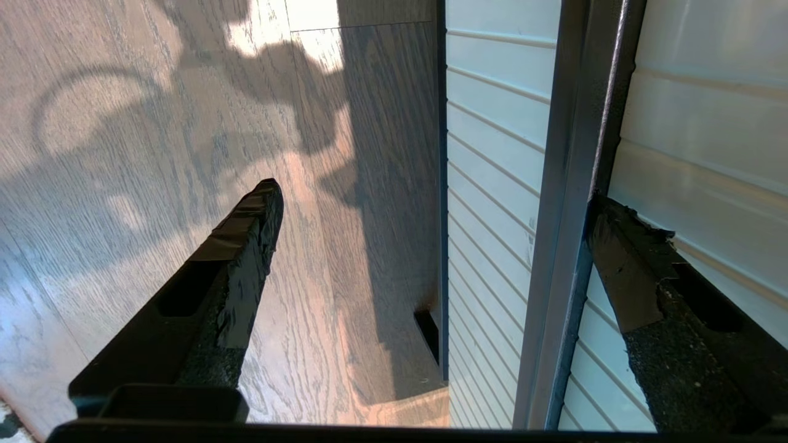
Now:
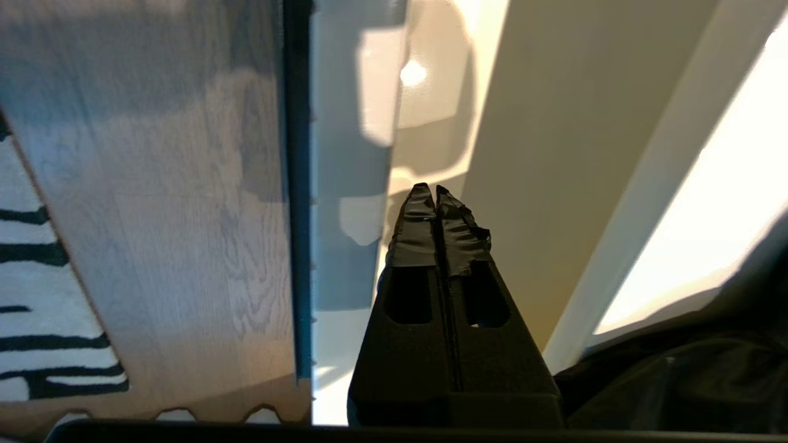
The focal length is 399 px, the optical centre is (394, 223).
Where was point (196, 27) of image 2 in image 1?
[163, 160]
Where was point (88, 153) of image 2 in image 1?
[56, 337]
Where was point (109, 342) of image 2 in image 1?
out of view
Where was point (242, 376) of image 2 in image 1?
out of view
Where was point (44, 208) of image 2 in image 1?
[11, 414]
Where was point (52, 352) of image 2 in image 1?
out of view
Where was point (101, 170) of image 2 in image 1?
[78, 351]
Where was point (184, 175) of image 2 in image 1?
hidden
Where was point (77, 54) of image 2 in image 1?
[18, 228]
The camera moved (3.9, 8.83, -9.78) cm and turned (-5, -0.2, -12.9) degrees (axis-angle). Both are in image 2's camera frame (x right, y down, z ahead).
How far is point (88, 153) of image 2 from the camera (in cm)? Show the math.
Same point in image 1: (56, 337)
Lens distortion: small
Without the rotation = (56, 337) rotated by (5, 0.2, 12.9) degrees = (50, 224)
Shift in y = 224 - 153 = 71 px
Pixels from centre = 224 - 223 = 1 px
Depth = (focal length × move down - pixels from centre × move ahead) / shift = (399 × 8.83 - 1 × (-9.78)) / 71 = (3523.17 - (-9.78)) / 71 = 3532.95 / 71 = 49.8 cm
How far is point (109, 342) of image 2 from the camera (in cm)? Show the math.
Same point in image 1: out of view, so can't triangulate
Depth ≈ 67.0 cm
